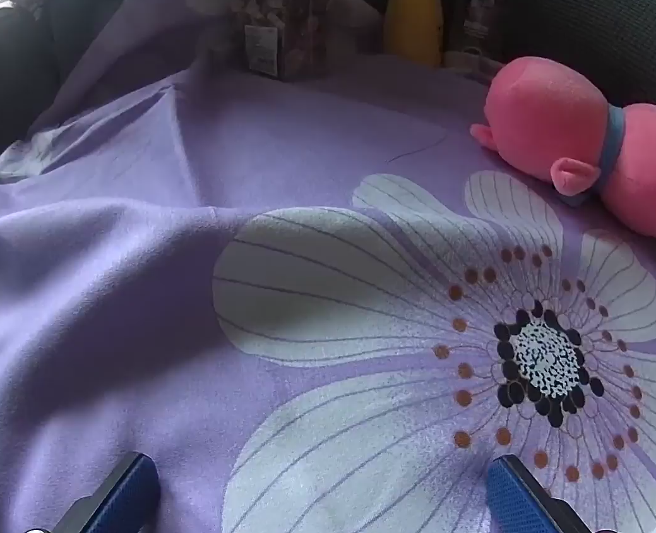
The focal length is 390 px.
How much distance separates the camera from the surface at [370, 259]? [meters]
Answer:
0.142 meters
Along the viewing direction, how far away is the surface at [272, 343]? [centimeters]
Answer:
12.6 centimeters
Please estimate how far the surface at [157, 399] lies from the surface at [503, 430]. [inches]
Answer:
4.4 inches
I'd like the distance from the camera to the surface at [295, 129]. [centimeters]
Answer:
24.7 centimeters
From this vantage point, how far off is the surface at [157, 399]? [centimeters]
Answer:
11.2 centimeters
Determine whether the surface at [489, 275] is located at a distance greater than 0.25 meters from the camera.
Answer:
no
